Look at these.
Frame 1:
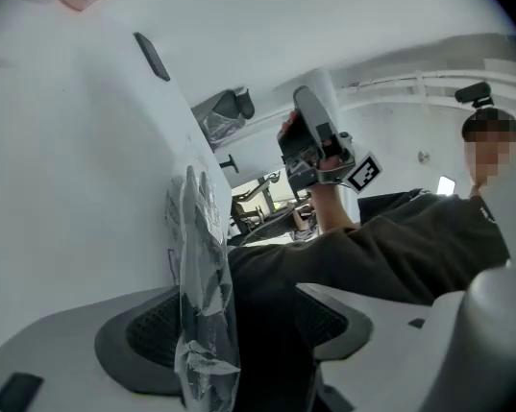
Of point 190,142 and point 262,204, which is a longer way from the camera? point 262,204
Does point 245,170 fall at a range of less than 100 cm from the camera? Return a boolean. false
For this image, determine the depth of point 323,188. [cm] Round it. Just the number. 26
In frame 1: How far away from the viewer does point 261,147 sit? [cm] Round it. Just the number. 193
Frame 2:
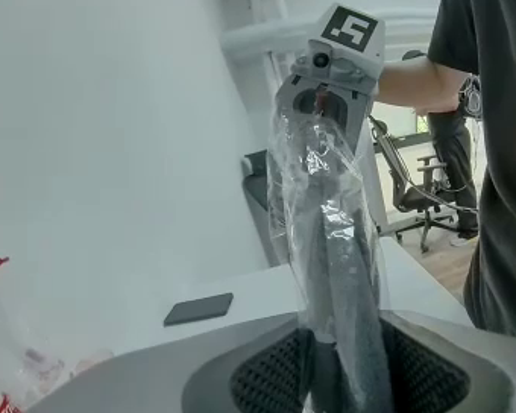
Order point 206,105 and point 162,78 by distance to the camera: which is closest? point 162,78
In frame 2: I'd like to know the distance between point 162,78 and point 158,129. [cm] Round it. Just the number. 22
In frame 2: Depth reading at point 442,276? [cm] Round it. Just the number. 124
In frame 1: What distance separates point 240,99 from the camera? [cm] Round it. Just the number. 126
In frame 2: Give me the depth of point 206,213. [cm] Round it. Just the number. 96
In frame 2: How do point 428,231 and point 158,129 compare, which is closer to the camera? point 158,129
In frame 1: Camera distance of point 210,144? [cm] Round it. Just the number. 142
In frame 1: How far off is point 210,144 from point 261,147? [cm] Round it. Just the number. 77
